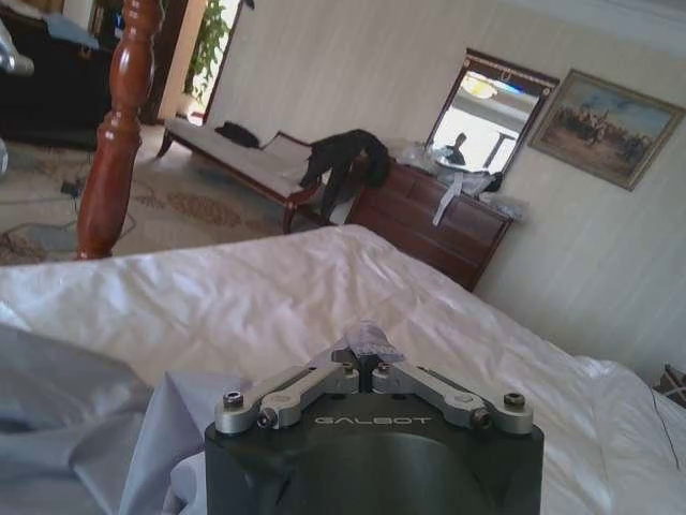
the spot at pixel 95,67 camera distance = 121.2 inches
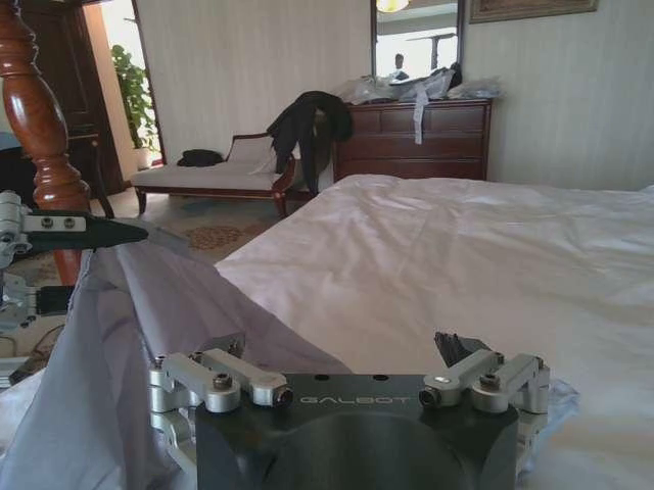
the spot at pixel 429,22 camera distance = 119.4 inches
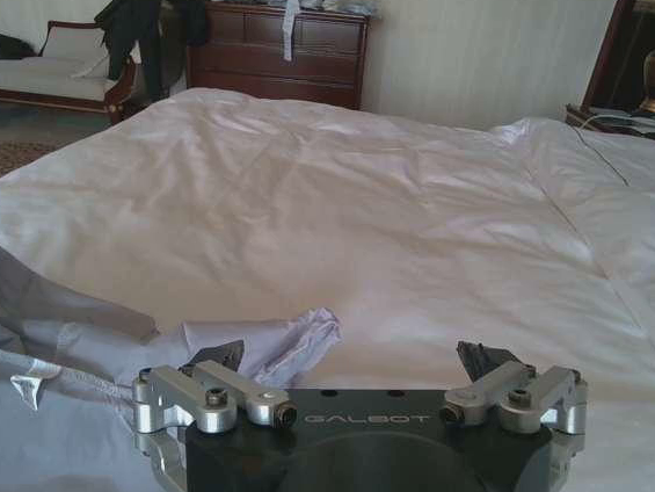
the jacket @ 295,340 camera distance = 15.4 inches
